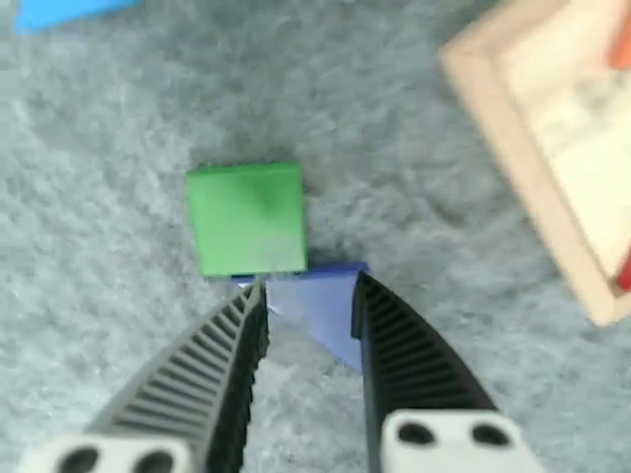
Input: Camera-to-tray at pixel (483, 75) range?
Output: Looks like 12.7 centimetres.
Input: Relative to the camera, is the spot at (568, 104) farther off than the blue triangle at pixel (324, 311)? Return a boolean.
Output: false
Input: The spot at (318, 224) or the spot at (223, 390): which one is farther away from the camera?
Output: It's the spot at (318, 224).
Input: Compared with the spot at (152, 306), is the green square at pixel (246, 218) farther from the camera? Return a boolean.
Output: false
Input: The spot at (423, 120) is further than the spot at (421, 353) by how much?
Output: Approximately 4.4 centimetres.
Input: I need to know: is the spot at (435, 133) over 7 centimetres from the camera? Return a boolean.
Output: true
